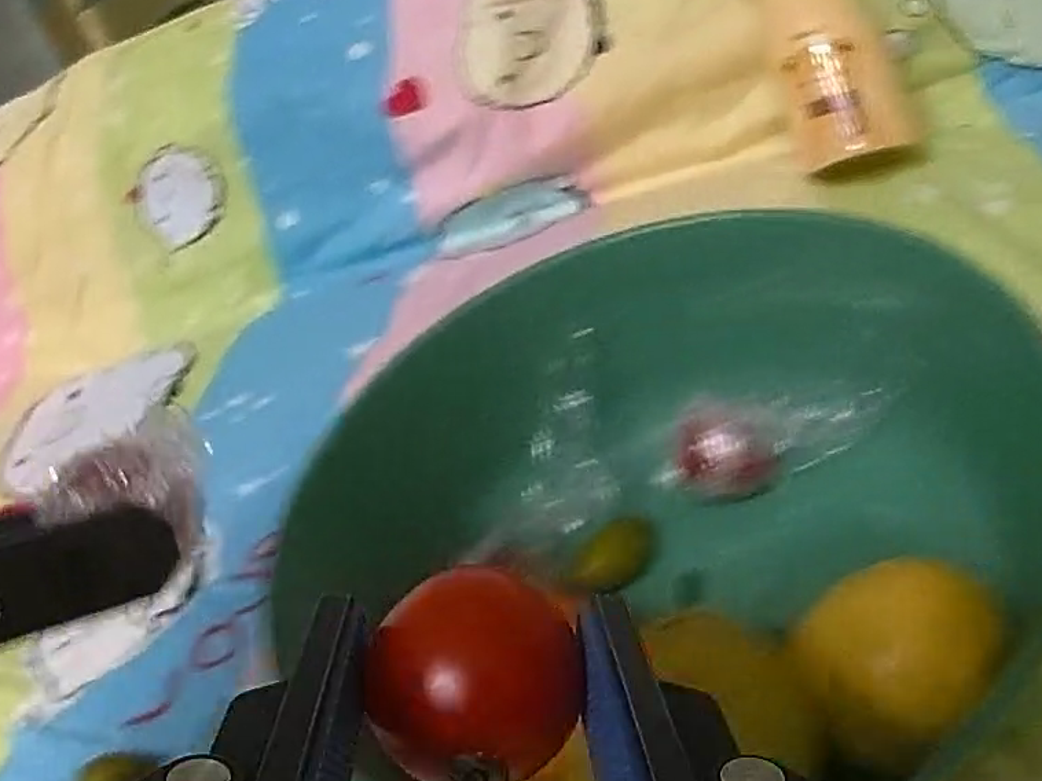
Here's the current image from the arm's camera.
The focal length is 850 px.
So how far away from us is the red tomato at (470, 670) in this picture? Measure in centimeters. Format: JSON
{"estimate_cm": 10.6}
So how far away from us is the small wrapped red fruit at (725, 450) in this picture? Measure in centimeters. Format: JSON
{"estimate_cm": 25.6}
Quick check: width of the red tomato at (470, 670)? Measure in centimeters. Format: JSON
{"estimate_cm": 3.0}
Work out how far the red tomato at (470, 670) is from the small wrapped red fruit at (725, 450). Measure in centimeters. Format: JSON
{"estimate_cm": 17.1}
